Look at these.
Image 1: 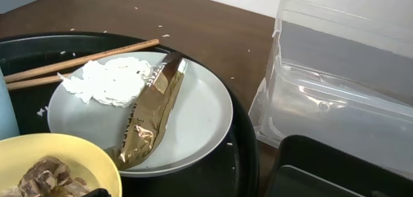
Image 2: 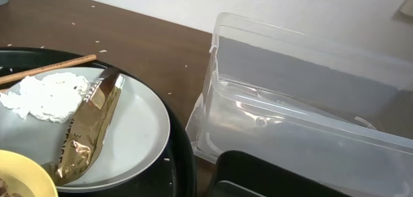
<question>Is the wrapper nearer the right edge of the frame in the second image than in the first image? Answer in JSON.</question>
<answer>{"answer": "no"}</answer>
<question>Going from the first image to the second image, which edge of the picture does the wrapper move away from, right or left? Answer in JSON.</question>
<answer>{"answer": "right"}</answer>
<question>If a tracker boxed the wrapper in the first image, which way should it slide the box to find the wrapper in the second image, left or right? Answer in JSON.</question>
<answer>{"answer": "left"}</answer>
